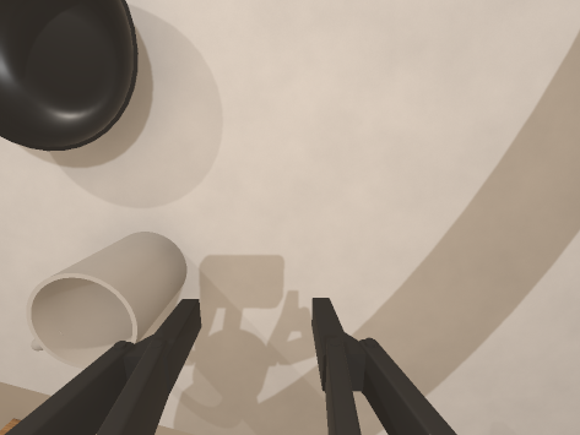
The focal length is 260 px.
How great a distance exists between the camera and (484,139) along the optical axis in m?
0.21

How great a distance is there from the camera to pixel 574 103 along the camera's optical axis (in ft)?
0.68

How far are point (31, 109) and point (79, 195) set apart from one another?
0.07m

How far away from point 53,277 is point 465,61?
318 mm

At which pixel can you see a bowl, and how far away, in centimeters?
(52,59), 19.6 centimeters

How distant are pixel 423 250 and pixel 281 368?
0.597ft

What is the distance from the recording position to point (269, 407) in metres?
0.28

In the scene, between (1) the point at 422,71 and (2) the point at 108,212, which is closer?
(1) the point at 422,71

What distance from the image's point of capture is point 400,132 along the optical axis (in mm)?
214

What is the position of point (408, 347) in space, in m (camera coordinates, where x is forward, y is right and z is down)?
(0.265, 0.118, 0.129)

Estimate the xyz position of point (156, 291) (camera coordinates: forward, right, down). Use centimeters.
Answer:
(18.9, -9.6, 5.3)

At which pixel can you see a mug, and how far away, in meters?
(93,310), 0.208 meters

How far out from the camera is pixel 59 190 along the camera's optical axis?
0.23m

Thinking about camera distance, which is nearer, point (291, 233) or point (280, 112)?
point (280, 112)

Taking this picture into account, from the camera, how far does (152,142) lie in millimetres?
215

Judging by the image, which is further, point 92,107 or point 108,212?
point 108,212

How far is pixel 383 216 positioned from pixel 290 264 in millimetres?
93

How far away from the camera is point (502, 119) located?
211 millimetres

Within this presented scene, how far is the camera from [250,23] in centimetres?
19.4
